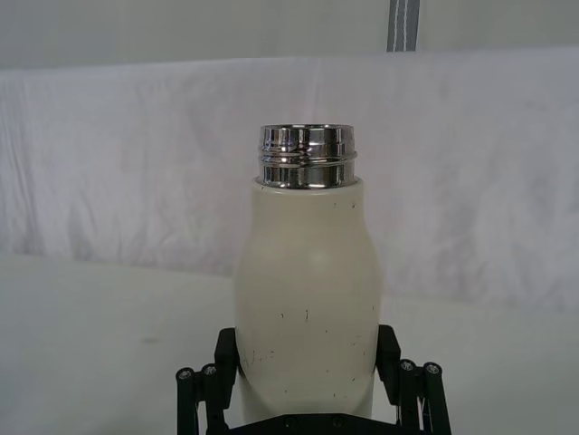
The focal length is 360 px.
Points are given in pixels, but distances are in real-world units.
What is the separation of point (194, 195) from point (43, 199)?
1.015ft

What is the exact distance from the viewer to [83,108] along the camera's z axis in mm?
577

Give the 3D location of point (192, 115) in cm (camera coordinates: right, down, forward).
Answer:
(-15.0, -16.1, 53.2)

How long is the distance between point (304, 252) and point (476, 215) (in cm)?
42.3

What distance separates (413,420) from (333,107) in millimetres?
417

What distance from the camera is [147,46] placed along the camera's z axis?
2.481 feet

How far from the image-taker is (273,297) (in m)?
0.131

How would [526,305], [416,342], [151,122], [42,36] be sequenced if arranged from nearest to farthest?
1. [416,342]
2. [526,305]
3. [151,122]
4. [42,36]

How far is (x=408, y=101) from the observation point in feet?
1.494

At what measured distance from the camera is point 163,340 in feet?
1.262

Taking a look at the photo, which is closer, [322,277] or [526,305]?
[322,277]

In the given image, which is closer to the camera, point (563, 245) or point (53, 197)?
point (563, 245)

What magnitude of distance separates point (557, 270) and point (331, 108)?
0.371 meters

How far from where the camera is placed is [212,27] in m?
0.715

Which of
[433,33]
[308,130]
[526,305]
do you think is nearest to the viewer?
[308,130]

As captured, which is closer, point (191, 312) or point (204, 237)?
point (191, 312)

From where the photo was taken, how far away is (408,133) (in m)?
0.465

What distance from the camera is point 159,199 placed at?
0.587 metres

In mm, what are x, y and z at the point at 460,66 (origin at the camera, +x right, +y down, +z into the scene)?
(206, -192, 433)

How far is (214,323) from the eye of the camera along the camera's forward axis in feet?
1.367

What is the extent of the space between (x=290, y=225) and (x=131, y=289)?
44.1 centimetres

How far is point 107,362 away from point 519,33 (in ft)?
2.494

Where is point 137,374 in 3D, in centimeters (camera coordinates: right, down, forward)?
(-14.7, 14.3, 33.4)
